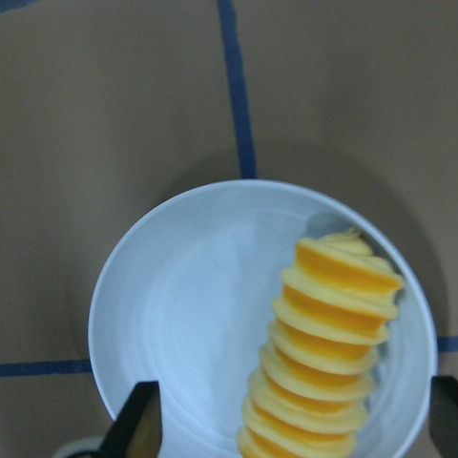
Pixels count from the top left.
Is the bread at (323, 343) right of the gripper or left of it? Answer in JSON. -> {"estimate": "right"}
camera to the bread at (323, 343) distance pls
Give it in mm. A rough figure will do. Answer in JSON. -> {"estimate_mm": 222}
